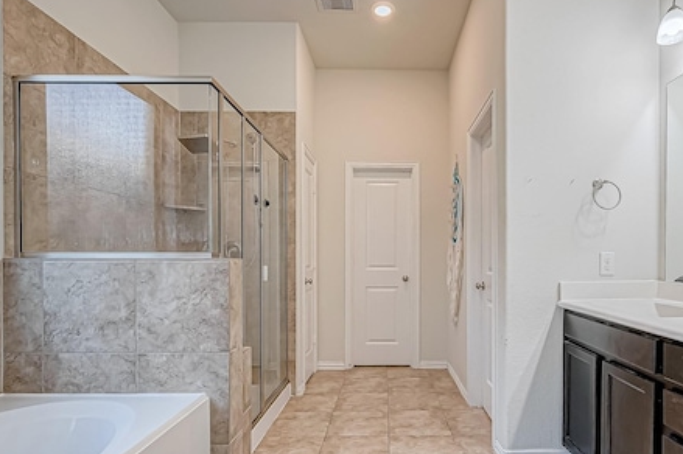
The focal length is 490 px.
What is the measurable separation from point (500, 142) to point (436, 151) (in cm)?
214

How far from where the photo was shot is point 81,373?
2.17 metres

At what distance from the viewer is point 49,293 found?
218cm

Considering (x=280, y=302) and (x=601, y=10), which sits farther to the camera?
(x=280, y=302)

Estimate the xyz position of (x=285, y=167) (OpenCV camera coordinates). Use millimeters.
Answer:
(-415, -455, 3883)

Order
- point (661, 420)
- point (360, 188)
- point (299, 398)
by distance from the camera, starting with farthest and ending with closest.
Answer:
point (360, 188), point (299, 398), point (661, 420)

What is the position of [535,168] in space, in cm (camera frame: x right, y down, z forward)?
(101, -30, 246)

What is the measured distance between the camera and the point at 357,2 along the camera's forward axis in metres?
3.58

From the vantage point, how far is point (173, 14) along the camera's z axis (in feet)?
13.0

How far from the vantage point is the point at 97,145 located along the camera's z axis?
2526 millimetres

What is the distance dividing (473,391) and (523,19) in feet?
7.95

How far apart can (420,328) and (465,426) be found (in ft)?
5.67

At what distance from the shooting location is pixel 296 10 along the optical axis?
378cm

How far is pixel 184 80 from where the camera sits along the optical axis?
232 centimetres

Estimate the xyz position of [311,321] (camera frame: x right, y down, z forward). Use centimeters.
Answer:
(-25, 86, 445)

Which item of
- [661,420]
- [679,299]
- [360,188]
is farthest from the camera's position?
[360,188]

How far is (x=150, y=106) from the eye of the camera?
267cm

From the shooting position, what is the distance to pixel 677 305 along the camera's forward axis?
2.12 meters

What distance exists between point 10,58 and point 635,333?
9.10ft

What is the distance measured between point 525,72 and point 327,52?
7.71ft

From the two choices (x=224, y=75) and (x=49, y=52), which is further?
(x=224, y=75)

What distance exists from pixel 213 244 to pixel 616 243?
201cm

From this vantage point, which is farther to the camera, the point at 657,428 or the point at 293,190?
the point at 293,190
